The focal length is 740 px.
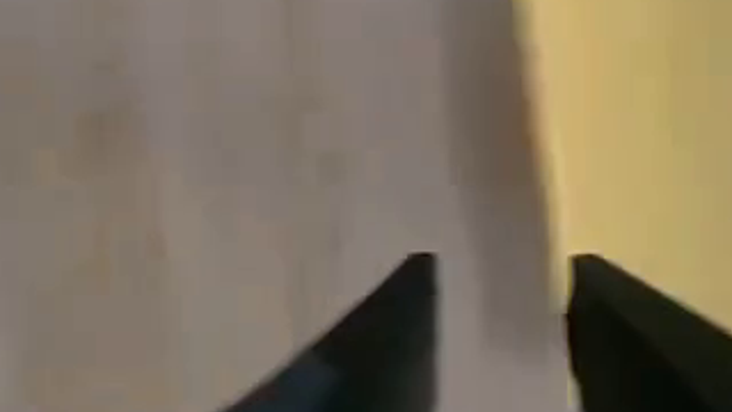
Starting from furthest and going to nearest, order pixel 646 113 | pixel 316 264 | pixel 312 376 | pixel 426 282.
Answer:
1. pixel 316 264
2. pixel 646 113
3. pixel 426 282
4. pixel 312 376

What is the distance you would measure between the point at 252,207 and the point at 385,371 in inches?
3.93

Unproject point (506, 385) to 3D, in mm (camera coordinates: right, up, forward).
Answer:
(31, -39, 161)

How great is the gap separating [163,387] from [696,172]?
0.13 metres

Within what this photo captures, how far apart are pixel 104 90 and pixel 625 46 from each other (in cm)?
11.1

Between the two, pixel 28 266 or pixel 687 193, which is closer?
pixel 687 193

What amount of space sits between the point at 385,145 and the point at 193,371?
7.3 centimetres

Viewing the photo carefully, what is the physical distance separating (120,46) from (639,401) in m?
0.13

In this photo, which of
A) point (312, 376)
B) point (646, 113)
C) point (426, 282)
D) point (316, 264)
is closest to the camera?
point (312, 376)

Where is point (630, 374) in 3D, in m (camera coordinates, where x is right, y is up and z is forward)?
(0.029, -0.018, 0.079)

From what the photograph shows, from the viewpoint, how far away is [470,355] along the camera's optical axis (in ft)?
0.53

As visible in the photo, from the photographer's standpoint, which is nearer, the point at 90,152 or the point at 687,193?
the point at 687,193

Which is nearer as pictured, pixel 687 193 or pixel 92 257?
pixel 687 193

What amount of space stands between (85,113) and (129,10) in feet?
0.08

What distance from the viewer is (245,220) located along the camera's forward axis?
0.17 meters

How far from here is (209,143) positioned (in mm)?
164

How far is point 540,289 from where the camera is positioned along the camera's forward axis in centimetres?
15.3

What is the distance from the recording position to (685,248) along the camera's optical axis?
0.14 metres

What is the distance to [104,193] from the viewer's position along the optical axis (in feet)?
0.57

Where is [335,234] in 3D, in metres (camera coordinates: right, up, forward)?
(-0.006, -0.006, 0.162)

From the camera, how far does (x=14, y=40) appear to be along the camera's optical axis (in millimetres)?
169

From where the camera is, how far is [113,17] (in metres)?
0.16

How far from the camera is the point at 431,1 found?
5.62 inches
